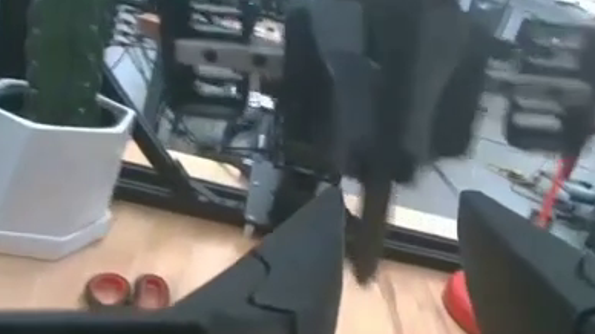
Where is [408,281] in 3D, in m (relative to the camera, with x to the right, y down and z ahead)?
(0.152, 0.154, 0.667)

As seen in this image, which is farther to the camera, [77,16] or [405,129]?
[77,16]

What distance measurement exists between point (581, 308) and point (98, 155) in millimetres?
497

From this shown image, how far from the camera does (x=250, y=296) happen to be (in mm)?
64

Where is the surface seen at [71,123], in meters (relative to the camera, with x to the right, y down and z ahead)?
(-0.217, -0.044, 0.509)

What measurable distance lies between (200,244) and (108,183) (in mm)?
135

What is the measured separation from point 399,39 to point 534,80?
0.230 ft

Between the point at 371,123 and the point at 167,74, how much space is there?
4.26 inches

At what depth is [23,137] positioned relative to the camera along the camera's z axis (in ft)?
1.508

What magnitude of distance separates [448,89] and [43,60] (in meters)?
0.421

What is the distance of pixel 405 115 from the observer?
0.141m

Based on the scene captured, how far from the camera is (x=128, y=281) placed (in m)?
0.507

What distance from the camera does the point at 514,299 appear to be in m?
0.078

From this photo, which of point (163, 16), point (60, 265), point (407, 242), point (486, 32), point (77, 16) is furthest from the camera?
point (407, 242)

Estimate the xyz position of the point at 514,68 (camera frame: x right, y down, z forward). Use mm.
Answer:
(90, -41, 193)

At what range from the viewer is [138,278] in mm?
515

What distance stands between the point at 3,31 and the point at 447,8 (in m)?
0.542

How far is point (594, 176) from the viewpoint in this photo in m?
3.978

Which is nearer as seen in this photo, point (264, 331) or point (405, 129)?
point (264, 331)

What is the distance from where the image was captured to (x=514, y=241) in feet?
0.253

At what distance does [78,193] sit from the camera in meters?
0.512

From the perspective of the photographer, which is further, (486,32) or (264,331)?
(486,32)

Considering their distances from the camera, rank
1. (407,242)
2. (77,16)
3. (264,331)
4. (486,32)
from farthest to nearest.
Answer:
1. (407,242)
2. (77,16)
3. (486,32)
4. (264,331)
